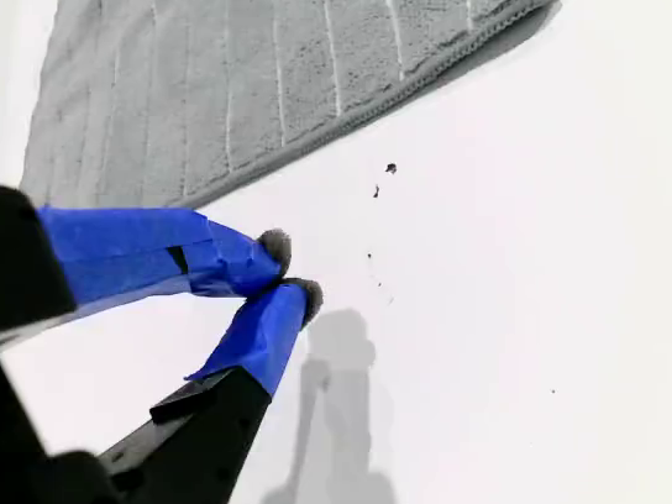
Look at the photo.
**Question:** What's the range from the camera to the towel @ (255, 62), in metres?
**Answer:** 0.243 metres

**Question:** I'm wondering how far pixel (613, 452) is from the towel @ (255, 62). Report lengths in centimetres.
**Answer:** 20.0 centimetres

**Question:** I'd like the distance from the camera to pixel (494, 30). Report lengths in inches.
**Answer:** 6.5 inches

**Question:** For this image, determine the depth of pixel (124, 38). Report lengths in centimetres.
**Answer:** 33.5 centimetres

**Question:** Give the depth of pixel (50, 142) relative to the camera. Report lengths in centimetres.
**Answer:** 35.9 centimetres

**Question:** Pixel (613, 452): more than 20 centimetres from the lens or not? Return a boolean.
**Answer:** false

